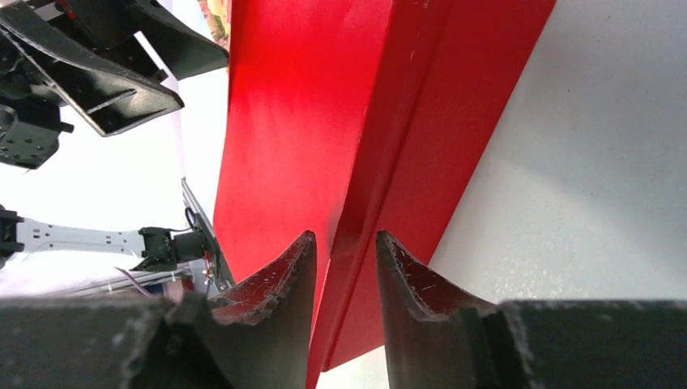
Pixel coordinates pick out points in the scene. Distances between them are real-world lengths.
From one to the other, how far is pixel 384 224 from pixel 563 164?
7.7 centimetres

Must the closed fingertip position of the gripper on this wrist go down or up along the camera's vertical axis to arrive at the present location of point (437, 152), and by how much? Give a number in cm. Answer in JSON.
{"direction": "up", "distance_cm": 3.6}

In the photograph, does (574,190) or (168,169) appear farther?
(168,169)

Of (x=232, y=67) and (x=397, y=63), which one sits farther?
(x=232, y=67)

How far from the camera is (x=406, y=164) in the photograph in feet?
0.460

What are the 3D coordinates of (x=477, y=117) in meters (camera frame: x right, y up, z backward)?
(0.056, 0.033, -0.149)

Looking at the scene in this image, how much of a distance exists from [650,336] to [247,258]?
9.92 inches

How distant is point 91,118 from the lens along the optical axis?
0.896 feet

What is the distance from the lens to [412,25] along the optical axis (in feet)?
0.347

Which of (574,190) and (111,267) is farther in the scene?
(111,267)

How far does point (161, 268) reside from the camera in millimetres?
700

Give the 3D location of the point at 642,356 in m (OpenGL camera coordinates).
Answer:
(0.026, -0.014, -0.031)

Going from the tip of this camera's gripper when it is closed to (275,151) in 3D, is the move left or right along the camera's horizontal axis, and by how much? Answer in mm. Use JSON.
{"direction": "left", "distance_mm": 41}

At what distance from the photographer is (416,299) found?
0.076 meters

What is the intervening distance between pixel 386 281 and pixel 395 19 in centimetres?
7.7

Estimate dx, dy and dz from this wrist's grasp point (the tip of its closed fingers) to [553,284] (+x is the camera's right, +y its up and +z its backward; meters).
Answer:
(0.090, -0.021, 0.000)

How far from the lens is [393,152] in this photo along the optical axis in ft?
0.435

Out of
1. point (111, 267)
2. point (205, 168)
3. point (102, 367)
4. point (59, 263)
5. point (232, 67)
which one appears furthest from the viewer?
point (111, 267)

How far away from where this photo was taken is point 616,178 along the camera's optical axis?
125mm

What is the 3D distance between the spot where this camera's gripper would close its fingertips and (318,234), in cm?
1.4

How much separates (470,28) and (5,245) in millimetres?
649

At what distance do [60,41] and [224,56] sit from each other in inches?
4.45

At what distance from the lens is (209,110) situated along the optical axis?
0.617 m

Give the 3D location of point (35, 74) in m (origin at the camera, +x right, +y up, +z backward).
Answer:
(-0.280, 0.108, -0.311)

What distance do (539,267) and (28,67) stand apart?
427 mm

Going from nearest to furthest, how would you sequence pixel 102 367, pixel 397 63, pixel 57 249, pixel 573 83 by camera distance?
pixel 102 367, pixel 397 63, pixel 573 83, pixel 57 249

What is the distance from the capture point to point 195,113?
0.716 meters
